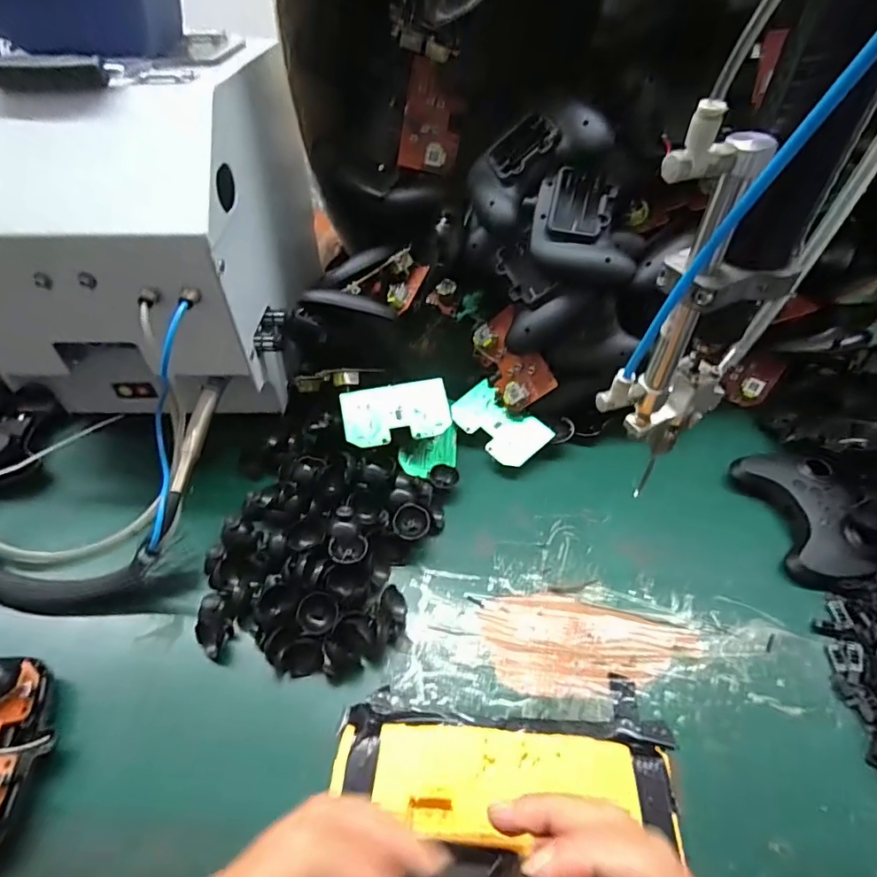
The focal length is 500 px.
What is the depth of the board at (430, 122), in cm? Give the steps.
Endpoints: (436, 62), (420, 171)
Physical size ≈ 10.3 cm
Size in pixels = √((436 − 420)² + (171 − 62)²) = 110 px
Distance = focal length × physical size / size in pixels = 500 × 10.3 / 110 = 46.8 cm
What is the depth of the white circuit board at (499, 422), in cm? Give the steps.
Endpoints: (463, 395), (535, 454)
Physical size ≈ 8.8 cm
Size in pixels = √((535 − 463)² + (454 − 395)²) = 93 px
Distance = focal length × physical size / size in pixels = 500 × 8.8 / 93 = 47.3 cm
